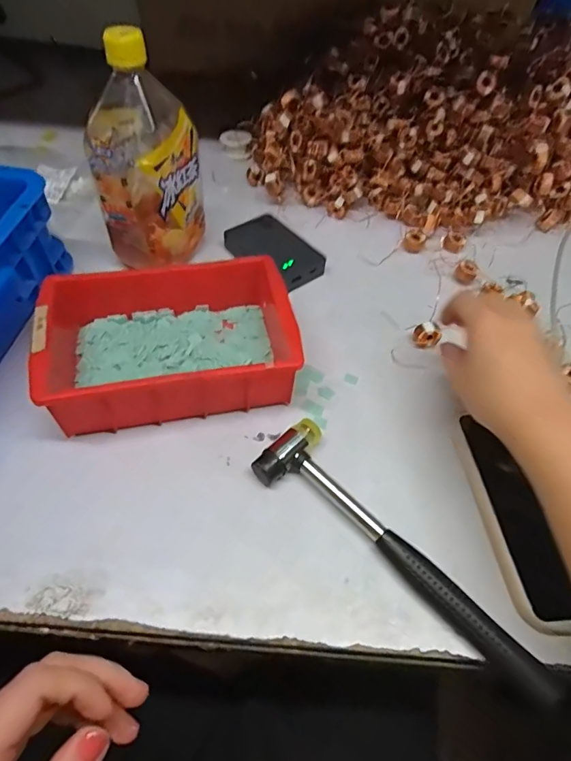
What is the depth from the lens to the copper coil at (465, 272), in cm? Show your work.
Edge pixels: (465, 259), (465, 285)
Physical span across the line of sight: about 2.9 cm
Span in pixels = 285 - 259 = 26 px
Focal length: about 450 px
Depth = focal length * physical span / span in pixels = 450 * 2.9 / 26 = 50.2 cm
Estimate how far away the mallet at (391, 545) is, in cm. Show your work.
Edge pixels: (283, 432), (547, 709)
Physical span across the line of sight: about 27.3 cm
Span in pixels = sqrt((547 - 283)^2 + (709 - 432)^2) = 383 px
Depth = focal length * physical span / span in pixels = 450 * 27.3 / 383 = 32.1 cm
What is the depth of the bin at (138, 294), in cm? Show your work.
Edge pixels: (27, 362), (300, 332)
Physical span across the line of sight: about 24.1 cm
Span in pixels = sqrt((300 - 27)^2 + (362 - 332)^2) = 275 px
Depth = focal length * physical span / span in pixels = 450 * 24.1 / 275 = 39.4 cm
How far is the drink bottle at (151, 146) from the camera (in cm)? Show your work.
Edge pixels: (130, 25), (152, 267)
Physical span across the line of sight: about 22.7 cm
Span in pixels = sqrt((152 - 130)^2 + (267 - 25)^2) = 243 px
Depth = focal length * physical span / span in pixels = 450 * 22.7 / 243 = 42.0 cm
